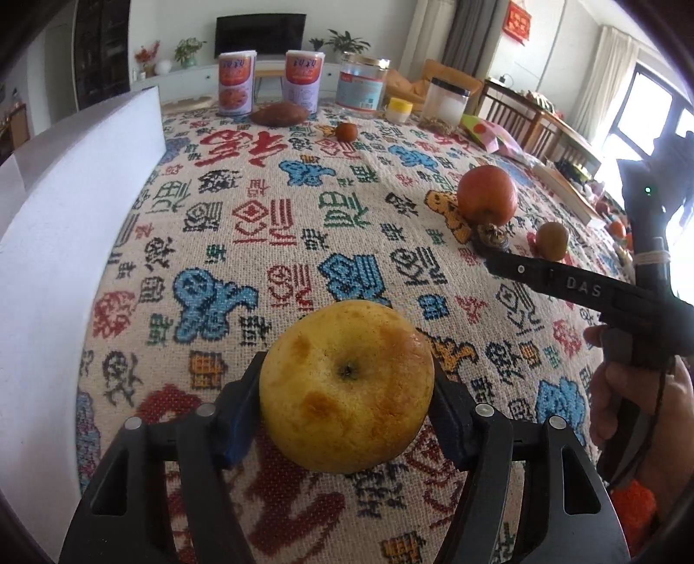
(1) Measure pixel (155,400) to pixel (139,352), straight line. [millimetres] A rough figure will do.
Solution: 32 millimeters.
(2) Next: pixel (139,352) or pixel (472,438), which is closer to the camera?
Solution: Pixel (472,438).
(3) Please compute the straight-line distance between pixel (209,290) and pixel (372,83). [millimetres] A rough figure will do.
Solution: 431 millimeters.
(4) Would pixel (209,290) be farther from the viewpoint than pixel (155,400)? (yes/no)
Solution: Yes.
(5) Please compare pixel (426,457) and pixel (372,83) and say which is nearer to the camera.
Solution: Pixel (426,457).
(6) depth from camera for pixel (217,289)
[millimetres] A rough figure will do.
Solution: 162 millimeters.
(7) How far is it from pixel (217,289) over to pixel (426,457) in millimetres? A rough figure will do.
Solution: 162 millimeters.
